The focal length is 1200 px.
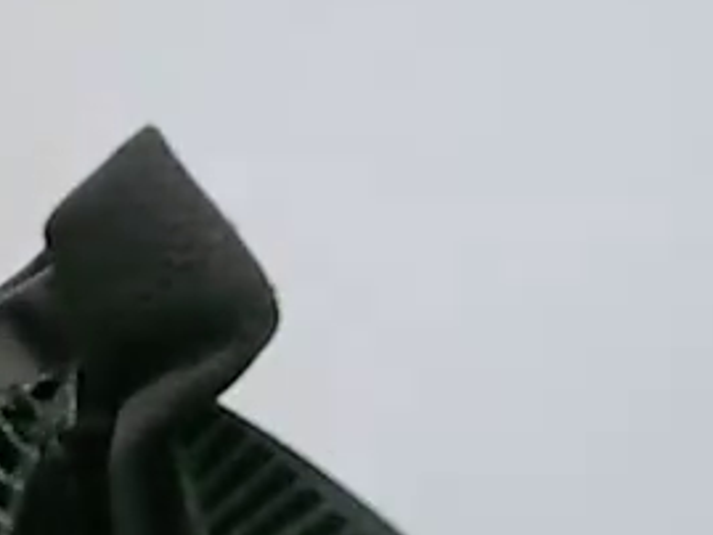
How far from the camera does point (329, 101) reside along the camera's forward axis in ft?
1.69

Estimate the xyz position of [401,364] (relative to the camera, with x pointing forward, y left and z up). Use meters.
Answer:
(0.487, -0.017, -0.038)

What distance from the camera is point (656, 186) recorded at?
498 mm

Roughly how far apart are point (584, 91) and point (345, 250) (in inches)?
4.65

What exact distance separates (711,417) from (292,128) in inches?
7.76

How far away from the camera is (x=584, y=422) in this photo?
478 mm

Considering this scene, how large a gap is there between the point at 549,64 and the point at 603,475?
167mm

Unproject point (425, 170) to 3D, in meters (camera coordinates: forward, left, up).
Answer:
(0.505, -0.028, 0.040)

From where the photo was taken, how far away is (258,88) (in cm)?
51.8

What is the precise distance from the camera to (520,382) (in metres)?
0.48

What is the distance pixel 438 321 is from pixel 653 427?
8.7 cm

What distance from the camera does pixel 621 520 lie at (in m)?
0.47

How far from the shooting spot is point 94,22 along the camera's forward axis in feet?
1.75

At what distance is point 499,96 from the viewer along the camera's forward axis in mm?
511

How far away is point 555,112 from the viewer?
1.667 ft

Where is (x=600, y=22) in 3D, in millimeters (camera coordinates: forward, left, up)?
(516, -101, 103)
